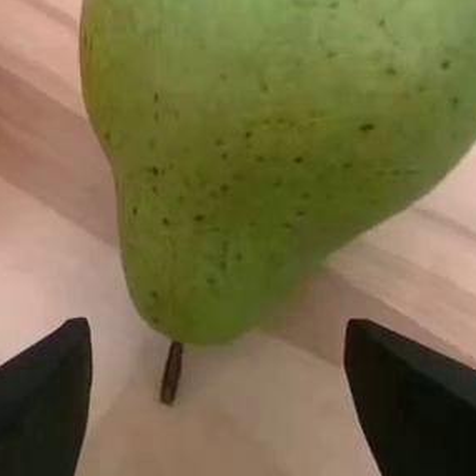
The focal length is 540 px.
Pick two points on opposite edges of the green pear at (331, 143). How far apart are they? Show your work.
Actual span ≈ 6.4 cm
Opposite edges: (102, 143), (471, 143)
Span in the image = 471 - 102 = 369 px
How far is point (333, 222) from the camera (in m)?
0.094
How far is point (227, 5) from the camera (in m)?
0.077
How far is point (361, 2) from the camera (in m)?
0.073
